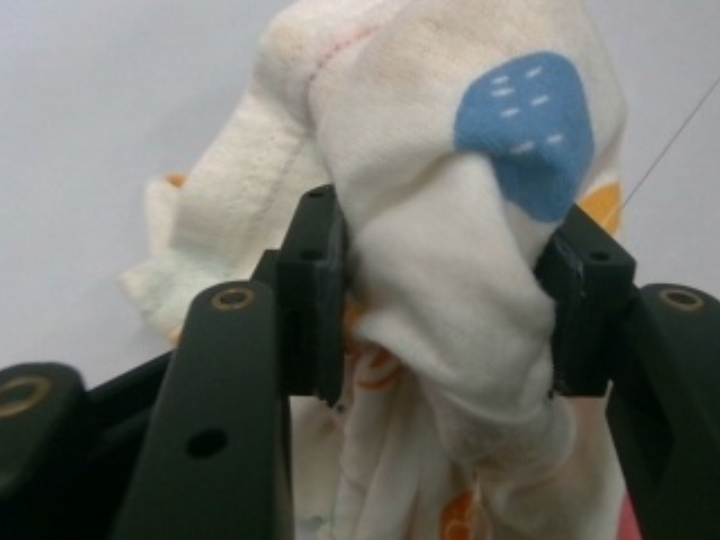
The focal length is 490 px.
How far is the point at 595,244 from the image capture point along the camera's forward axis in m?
0.082

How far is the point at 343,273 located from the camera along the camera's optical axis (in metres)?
0.087

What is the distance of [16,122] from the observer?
0.456 ft

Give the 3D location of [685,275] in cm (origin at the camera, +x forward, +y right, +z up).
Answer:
(13.3, 9.4, -0.2)

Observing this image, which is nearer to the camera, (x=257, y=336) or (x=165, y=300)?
(x=257, y=336)

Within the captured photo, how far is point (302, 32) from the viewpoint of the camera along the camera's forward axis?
10.2 centimetres

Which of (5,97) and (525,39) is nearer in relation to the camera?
(525,39)

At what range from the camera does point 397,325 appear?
8.4 centimetres

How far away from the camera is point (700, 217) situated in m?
0.137

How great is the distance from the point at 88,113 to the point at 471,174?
114mm

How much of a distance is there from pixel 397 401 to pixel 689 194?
113 millimetres

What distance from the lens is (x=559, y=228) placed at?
8.8 cm

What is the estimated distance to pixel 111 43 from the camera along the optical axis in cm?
14.5

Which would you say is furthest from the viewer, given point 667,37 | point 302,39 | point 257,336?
point 667,37

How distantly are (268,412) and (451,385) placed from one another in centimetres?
3.4

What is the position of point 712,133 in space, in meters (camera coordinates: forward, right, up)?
(0.144, 0.110, 0.043)

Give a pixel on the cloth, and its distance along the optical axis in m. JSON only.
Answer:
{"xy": [451, 226], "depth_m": 0.080}

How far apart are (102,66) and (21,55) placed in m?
0.022
